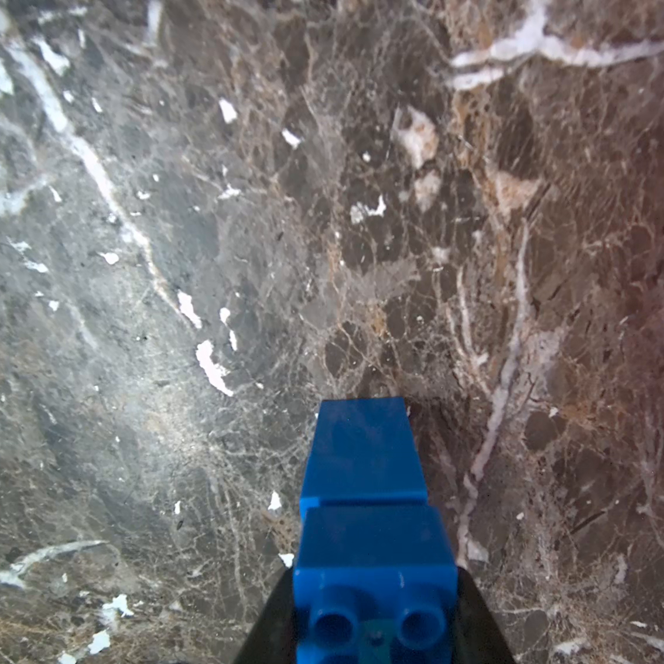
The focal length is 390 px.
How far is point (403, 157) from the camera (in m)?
0.127
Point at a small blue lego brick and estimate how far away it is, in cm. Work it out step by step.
Pixel: (364, 464)
Edges: (307, 460), (415, 447)
Size in the image = sqrt((415 - 307)**2 + (460 - 447)**2) = 109 px
Actual size ~ 3.1 cm
Depth = focal length * actual size / size in the image = 390 * 3.1 / 109 = 11.1 cm
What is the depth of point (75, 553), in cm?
16.8
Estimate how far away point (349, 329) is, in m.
0.143
